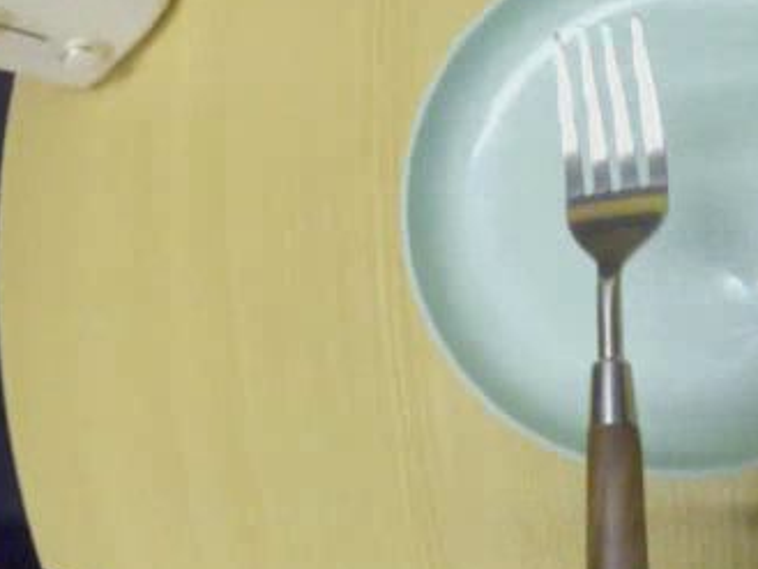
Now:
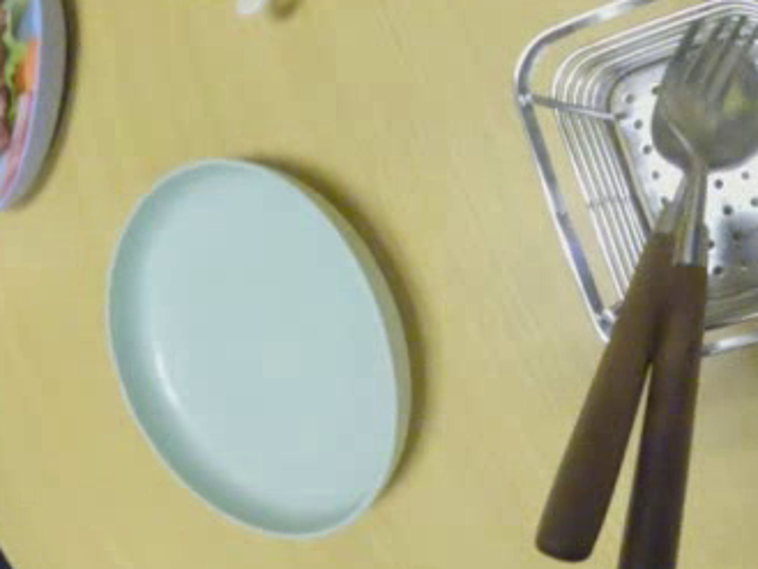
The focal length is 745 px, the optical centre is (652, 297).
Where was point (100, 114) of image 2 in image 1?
out of view
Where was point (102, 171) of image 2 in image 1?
out of view
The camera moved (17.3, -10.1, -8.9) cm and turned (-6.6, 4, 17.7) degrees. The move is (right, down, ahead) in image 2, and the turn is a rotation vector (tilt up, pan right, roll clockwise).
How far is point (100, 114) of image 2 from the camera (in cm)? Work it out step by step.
Same point in image 1: out of view, so can't triangulate
Estimated depth ≈ 35.2 cm
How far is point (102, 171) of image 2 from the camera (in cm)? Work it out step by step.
Same point in image 1: out of view, so can't triangulate
Estimated depth ≈ 35.7 cm
